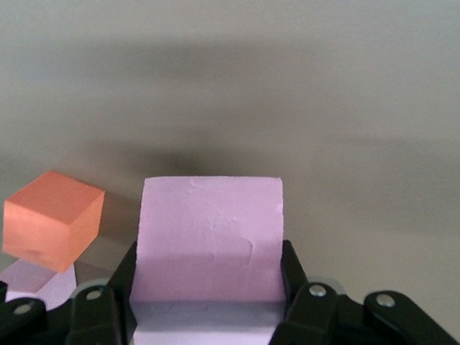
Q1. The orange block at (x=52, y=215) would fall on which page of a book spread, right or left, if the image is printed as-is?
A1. Left

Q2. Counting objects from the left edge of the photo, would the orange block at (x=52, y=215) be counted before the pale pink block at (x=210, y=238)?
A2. Yes

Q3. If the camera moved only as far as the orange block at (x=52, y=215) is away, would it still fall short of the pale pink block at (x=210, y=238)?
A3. No

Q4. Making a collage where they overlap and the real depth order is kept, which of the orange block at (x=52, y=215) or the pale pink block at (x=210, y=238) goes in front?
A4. The pale pink block

